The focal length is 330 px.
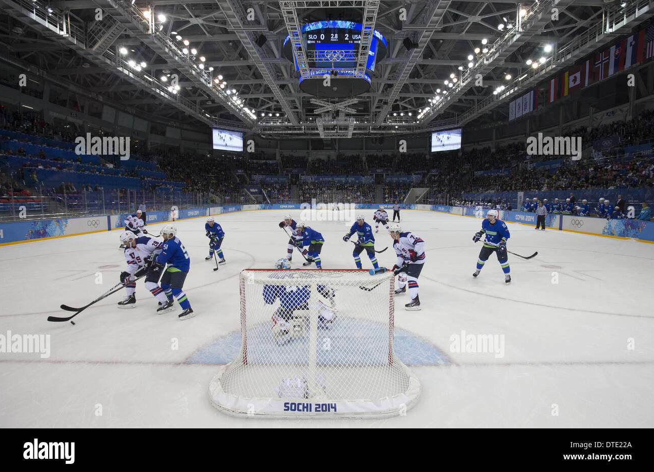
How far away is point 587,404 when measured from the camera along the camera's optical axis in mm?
2800

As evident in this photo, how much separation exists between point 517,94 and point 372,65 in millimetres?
13105

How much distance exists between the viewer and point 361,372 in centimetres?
327

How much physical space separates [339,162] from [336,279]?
155 feet

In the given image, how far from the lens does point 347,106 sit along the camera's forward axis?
32538mm

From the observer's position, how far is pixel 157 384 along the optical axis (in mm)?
3119

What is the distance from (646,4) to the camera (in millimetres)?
12822

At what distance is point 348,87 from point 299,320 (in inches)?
758

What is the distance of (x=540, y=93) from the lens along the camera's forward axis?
28.6 m

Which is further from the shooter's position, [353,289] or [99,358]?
[353,289]

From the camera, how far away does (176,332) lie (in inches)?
173

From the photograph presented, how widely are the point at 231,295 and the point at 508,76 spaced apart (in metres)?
24.4

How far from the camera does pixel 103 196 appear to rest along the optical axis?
16.9m

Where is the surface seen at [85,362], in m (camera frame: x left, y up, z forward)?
(2.60, -1.37, 3.58)

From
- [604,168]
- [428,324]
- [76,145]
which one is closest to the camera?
[428,324]

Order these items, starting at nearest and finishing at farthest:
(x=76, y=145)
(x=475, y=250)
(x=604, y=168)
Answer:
(x=475, y=250), (x=604, y=168), (x=76, y=145)

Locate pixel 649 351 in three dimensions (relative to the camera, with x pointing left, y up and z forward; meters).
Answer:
(-3.75, -1.35, 3.86)

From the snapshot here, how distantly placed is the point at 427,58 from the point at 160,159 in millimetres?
26748

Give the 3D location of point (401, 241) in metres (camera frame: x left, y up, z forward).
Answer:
(-1.21, -0.08, 5.43)

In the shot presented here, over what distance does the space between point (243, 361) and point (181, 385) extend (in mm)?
583

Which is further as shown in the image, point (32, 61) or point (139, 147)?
point (139, 147)

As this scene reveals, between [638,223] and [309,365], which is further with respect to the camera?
[638,223]

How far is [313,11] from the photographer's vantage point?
53.4ft
